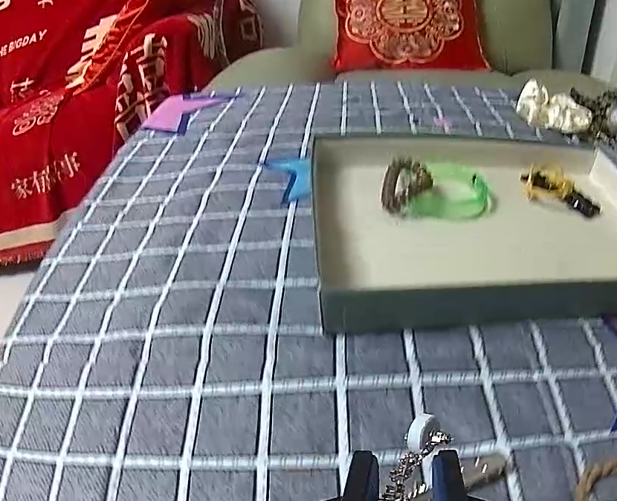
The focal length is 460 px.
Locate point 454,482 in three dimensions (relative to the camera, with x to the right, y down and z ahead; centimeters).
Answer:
(3.1, 5.1, 8.7)

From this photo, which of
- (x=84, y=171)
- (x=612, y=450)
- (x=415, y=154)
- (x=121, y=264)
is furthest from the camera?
(x=84, y=171)

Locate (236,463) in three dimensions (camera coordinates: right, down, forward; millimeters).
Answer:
(-38, 98, 200)

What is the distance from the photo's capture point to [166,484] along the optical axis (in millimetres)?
193

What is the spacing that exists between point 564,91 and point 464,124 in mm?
636

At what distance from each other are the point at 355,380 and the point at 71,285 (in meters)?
0.232

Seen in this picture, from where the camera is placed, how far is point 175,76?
992 mm

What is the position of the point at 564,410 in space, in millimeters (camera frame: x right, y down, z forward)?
(134, 82, 203)

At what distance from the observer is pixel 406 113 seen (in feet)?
1.775

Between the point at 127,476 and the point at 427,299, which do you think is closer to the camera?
the point at 127,476

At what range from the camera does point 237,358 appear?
252mm

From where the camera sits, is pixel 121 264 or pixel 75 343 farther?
pixel 121 264

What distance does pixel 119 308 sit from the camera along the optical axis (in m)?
0.294

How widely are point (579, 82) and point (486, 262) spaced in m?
0.956

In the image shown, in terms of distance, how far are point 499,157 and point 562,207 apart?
0.272 ft

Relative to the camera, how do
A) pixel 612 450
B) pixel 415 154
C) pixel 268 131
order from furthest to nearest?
pixel 268 131 → pixel 415 154 → pixel 612 450

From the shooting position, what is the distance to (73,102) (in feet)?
3.546

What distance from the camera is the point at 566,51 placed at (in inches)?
48.68

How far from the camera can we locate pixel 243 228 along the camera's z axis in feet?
1.166

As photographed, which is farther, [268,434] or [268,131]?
[268,131]

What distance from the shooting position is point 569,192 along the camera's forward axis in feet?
1.167

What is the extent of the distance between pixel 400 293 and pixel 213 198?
216mm
